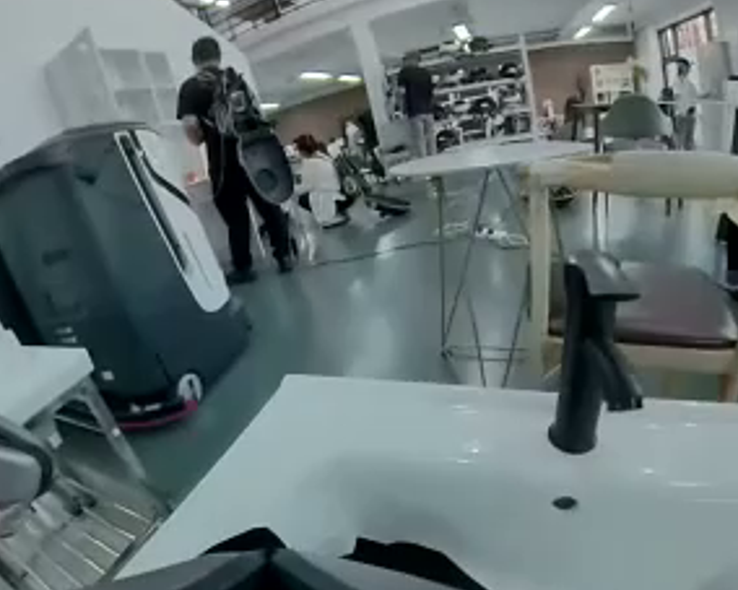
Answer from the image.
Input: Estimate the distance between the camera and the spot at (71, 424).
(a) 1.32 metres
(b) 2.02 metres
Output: a
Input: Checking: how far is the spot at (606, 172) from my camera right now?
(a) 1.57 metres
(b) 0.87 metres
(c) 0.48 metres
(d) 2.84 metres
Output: c
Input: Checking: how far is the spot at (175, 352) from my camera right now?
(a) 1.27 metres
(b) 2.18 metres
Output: a
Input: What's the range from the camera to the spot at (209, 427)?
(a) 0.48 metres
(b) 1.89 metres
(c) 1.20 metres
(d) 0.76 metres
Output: c
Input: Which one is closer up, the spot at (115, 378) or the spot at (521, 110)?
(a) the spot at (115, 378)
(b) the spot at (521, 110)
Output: a
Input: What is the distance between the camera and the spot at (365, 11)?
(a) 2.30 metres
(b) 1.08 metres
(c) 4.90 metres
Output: c
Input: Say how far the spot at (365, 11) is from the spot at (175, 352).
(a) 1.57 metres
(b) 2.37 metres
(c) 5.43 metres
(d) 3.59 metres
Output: c
